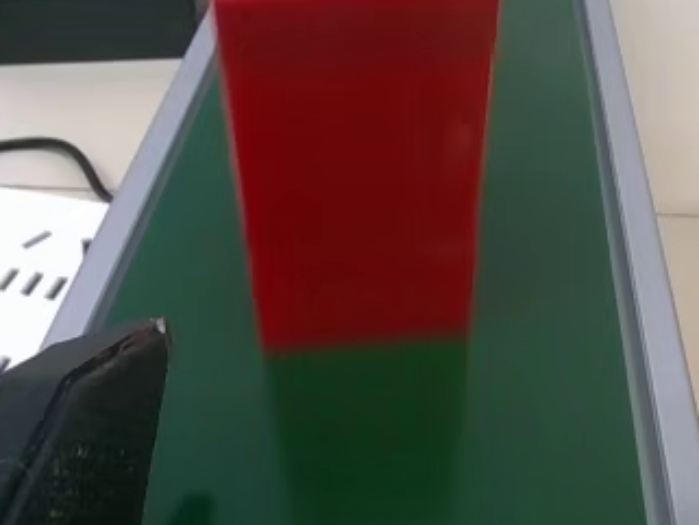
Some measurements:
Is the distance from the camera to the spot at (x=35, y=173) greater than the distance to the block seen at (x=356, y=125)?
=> yes
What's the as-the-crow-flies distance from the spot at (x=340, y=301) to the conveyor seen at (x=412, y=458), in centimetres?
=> 2.3
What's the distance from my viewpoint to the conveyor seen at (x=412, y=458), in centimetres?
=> 11.1
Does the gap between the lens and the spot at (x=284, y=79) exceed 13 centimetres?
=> no
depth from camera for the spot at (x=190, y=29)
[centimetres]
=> 32.6
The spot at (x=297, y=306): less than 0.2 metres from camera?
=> yes
